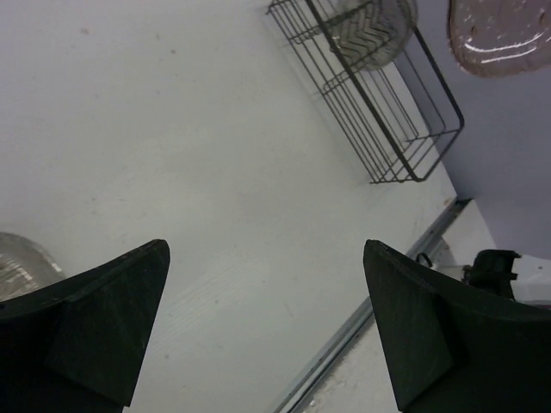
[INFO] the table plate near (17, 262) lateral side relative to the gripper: left
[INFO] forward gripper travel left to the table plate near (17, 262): 3.3 in
